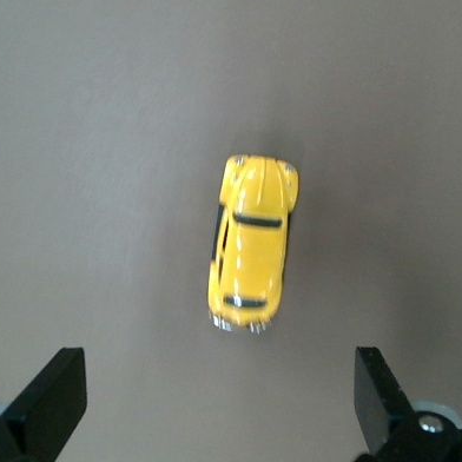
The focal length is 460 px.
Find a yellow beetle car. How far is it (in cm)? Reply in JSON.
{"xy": [261, 185], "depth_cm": 27.0}
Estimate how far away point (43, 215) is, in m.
0.29
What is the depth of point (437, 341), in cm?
31.1
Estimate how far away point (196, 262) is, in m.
0.30
